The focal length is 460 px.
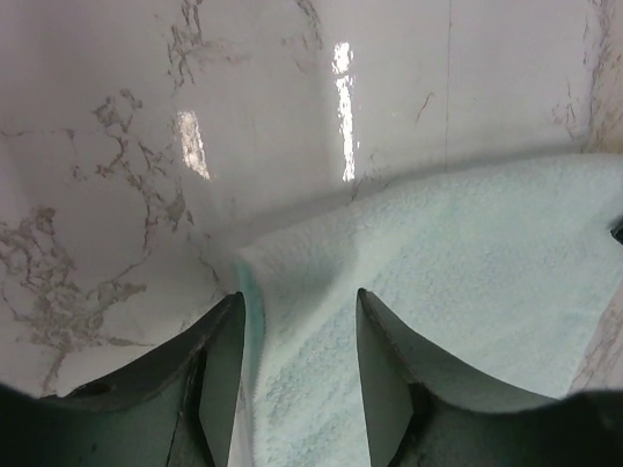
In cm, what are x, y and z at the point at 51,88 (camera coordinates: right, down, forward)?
(-6.4, -3.6, 11.0)

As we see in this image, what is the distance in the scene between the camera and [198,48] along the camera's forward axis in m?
0.125

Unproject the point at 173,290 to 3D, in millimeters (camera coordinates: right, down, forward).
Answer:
(-45, 18, 144)

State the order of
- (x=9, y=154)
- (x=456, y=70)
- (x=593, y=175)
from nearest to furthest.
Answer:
(x=9, y=154), (x=456, y=70), (x=593, y=175)

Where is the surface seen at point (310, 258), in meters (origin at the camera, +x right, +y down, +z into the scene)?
(0.000, 0.009, 0.154)

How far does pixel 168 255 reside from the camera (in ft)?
0.459

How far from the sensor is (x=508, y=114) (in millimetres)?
199

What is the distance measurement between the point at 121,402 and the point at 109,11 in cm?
9.5

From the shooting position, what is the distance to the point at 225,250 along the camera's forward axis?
149 millimetres

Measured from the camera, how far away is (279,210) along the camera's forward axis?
6.10 inches

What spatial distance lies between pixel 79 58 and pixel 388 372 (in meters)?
0.104

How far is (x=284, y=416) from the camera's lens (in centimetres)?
17.6

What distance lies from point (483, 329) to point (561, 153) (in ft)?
0.316

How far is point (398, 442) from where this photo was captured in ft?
0.265

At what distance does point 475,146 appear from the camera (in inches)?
7.66

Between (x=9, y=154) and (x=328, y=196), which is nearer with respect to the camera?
(x=9, y=154)

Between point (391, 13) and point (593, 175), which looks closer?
point (391, 13)

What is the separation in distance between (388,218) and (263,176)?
0.048 metres

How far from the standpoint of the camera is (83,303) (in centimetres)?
13.1

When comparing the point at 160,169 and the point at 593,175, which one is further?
the point at 593,175

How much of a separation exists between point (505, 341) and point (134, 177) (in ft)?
0.688

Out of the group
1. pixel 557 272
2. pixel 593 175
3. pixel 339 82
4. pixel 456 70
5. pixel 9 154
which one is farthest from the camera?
pixel 557 272

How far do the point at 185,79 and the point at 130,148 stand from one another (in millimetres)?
25
